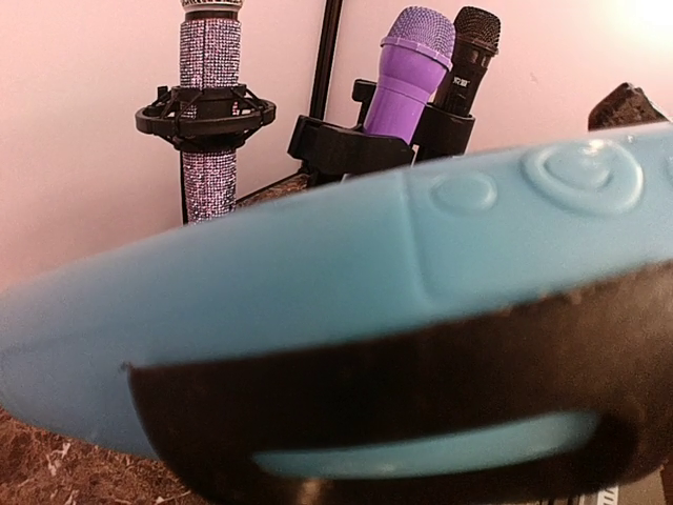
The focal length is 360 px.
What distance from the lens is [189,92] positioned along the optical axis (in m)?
0.20

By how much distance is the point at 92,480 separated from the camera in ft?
0.86

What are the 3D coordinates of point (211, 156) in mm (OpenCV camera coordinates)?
(-76, -64, 224)

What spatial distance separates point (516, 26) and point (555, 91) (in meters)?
0.16

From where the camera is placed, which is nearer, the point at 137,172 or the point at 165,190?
the point at 137,172

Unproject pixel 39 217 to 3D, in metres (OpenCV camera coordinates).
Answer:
(-0.415, -0.053, 0.403)

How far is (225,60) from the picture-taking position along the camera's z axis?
0.649ft

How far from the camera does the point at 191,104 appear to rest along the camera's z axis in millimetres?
198

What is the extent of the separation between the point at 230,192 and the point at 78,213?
381 millimetres

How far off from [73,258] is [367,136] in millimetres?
522

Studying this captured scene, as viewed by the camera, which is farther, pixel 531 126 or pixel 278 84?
pixel 278 84

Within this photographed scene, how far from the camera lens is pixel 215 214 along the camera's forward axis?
246mm

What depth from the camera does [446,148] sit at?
0.31m

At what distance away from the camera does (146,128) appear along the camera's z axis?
191 mm

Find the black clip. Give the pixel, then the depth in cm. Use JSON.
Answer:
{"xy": [352, 149], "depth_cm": 20.1}

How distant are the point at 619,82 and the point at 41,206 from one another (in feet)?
3.49

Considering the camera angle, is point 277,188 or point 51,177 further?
point 277,188

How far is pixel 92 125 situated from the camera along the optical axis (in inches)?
16.80
